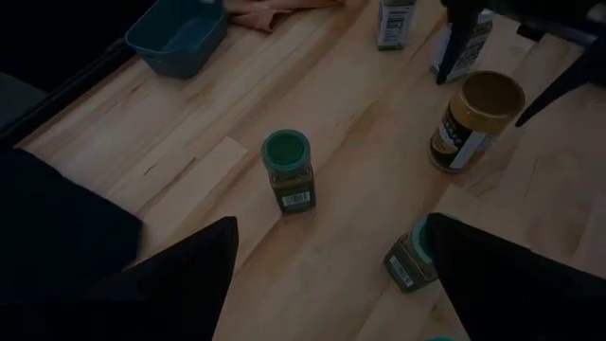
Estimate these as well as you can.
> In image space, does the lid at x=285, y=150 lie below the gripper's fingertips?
No.
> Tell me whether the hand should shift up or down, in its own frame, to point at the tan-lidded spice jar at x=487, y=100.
Up.
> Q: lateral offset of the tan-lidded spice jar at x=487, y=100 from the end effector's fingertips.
0.159 m to the right.
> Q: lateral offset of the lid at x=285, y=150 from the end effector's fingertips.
0.029 m to the left.
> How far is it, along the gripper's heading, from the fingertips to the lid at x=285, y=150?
0.175 m.
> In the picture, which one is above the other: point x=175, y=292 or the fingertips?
The fingertips.
